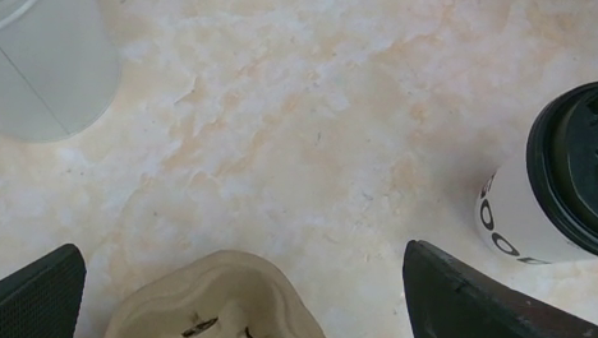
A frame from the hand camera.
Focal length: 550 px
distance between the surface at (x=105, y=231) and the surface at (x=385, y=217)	7.2 inches.
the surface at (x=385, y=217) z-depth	14.6 inches.
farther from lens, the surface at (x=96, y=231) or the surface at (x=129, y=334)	The surface at (x=96, y=231).
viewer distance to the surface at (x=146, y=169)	14.3 inches.
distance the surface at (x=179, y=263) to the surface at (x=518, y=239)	7.9 inches.
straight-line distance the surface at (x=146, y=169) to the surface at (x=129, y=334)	5.1 inches.
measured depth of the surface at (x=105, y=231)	13.7 inches.
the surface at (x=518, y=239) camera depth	12.7 inches.
